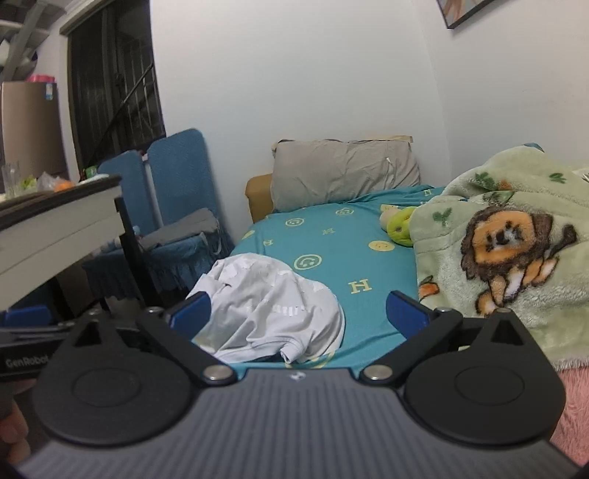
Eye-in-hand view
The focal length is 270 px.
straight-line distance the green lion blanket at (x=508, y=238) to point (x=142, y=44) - 2.02 meters.
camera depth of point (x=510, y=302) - 0.26 meters.
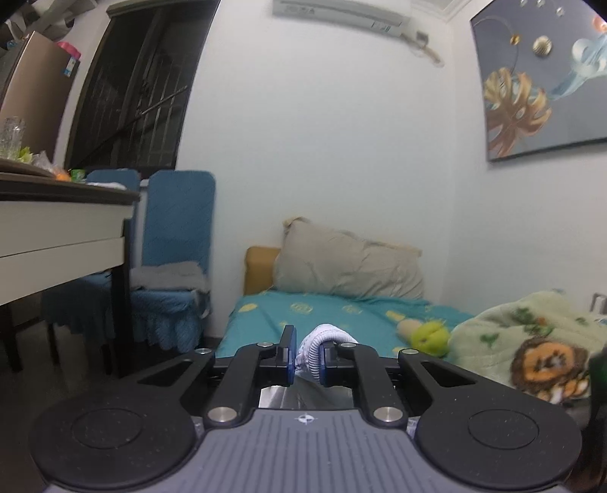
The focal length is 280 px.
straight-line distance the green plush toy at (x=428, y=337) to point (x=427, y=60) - 1.63 meters.
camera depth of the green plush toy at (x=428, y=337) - 0.72 meters.
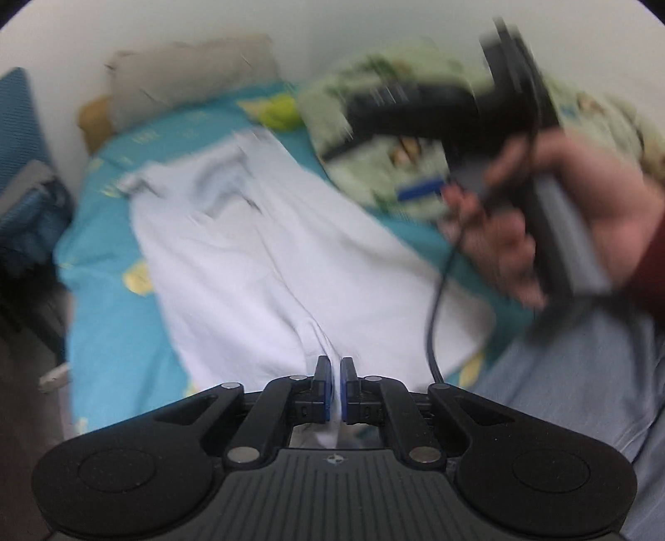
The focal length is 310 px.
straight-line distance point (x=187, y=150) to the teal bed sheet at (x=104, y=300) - 0.48 meters.
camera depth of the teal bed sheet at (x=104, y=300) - 0.32 meters.
